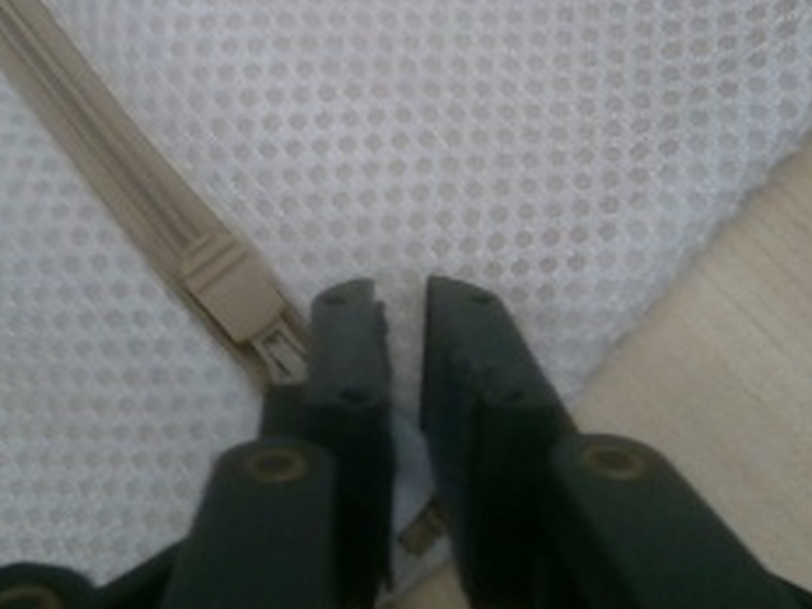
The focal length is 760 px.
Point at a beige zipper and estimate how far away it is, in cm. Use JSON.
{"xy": [204, 260], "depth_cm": 11.6}
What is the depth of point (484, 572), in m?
0.072
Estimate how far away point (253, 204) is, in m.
0.123
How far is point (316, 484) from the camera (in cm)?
6.3
